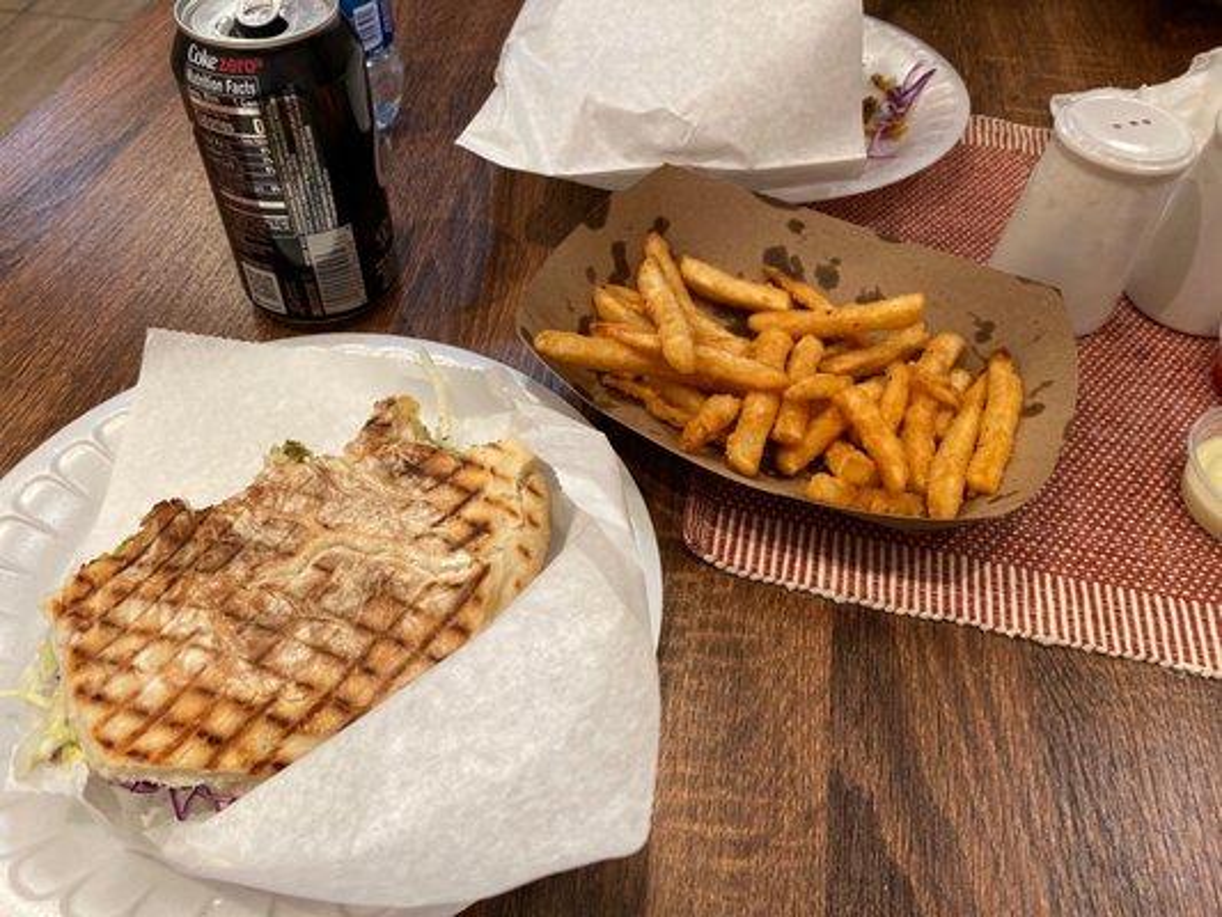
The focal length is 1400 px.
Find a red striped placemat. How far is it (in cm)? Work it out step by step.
Location: (1069, 530)
Opposite edges: (858, 200), (1138, 659)
Span in the image = sqrt((1138 - 858)^2 + (659 - 200)^2) = 538 px
Real span: about 18.0 cm
Distance = focal length * real span / span in the image = 1400 * 18.0 / 538 = 46.8 cm
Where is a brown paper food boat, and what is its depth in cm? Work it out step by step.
Location: (840, 278)
Opposite edges: (565, 241), (1074, 379)
Span in the image = sqrt((1074 - 565)^2 + (379 - 241)^2) = 527 px
Real span: about 19.7 cm
Distance = focal length * real span / span in the image = 1400 * 19.7 / 527 = 52.3 cm
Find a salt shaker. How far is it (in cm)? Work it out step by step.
Location: (1094, 202)
Opposite edges: (1053, 285), (1145, 102)
Span in the image = sqrt((1145 - 1053)^2 + (285 - 102)^2) = 205 px
Real span: about 7.4 cm
Distance = focal length * real span / span in the image = 1400 * 7.4 / 205 = 50.5 cm
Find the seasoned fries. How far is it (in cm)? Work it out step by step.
Location: (805, 383)
Opposite edges: (539, 333), (1012, 452)
Span in the image = sqrt((1012 - 539)^2 + (452 - 333)^2) = 488 px
Real span: about 16.7 cm
Distance = focal length * real span / span in the image = 1400 * 16.7 / 488 = 47.9 cm
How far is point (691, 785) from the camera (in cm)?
41.1
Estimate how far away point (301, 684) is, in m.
0.40
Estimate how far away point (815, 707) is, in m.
0.43
